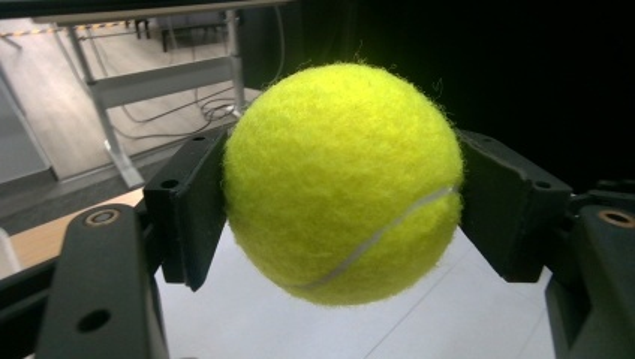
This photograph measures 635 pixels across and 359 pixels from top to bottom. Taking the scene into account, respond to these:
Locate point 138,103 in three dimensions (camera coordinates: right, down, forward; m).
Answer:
(-1.280, -0.542, 2.315)

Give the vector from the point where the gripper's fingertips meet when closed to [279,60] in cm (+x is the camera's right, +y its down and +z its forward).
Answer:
(-23.8, -72.9, 189.1)

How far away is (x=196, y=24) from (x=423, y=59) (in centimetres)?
293.6

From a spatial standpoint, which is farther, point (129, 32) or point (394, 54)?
point (129, 32)

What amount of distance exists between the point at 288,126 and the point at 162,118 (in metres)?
2.329

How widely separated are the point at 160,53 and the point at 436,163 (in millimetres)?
3900

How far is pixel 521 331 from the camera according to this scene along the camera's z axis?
1.035 ft

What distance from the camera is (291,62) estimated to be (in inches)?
75.85

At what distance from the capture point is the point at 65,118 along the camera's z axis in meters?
2.090

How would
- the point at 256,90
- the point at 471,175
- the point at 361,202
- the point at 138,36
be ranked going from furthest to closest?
the point at 138,36, the point at 256,90, the point at 471,175, the point at 361,202

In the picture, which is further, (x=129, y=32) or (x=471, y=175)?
(x=129, y=32)

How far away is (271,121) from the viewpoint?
0.085m

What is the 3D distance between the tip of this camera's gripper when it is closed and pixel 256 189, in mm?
31

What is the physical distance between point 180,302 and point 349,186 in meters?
0.307

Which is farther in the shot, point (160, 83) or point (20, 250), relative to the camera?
point (160, 83)

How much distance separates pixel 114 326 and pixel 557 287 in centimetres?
9.0

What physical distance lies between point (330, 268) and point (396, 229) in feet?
0.064

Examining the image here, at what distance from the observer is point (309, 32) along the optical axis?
1734mm

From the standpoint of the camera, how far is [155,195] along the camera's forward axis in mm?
76

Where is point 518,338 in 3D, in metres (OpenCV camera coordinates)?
(0.193, 0.153, 0.309)

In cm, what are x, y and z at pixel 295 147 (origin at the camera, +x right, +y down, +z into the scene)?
(-0.5, -0.8, 8.0)

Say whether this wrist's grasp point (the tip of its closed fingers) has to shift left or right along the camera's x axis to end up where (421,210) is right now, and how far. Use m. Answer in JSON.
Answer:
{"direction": "right", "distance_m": 0.022}

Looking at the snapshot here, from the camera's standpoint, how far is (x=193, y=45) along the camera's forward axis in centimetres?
373.3

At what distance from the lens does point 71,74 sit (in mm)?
2774

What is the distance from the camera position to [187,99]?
95.06 inches

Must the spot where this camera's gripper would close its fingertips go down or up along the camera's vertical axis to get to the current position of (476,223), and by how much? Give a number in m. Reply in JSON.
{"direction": "down", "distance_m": 0.018}

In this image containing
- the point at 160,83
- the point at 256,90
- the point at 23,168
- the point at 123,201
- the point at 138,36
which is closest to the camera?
the point at 123,201
